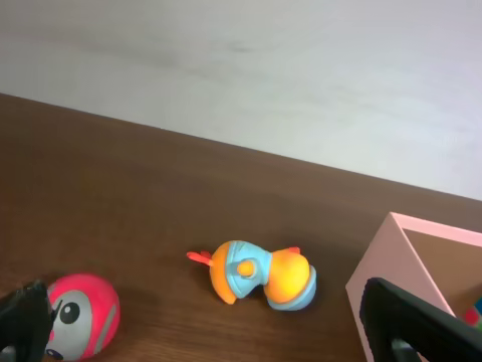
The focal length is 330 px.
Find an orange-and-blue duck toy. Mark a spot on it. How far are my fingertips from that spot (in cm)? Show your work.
Where the fingertips would meet: pixel (206, 297), depth ≈ 9.5 cm
Orange-and-blue duck toy: pixel (245, 266), depth ≈ 28.2 cm
Ahead = object depth − fingertip depth = 28.2 − 9.5 = 18.7 cm
Right of the fingertips ≈ 3.2 cm
Down from the fingertips ≈ 4.0 cm
Straight-line distance = √(ahead² + right² + down²) = √(18.7² + 3.2² + 4.0²) = 19.4 cm
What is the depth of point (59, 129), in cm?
55.5
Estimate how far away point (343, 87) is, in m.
0.550
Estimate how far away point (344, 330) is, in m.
0.302
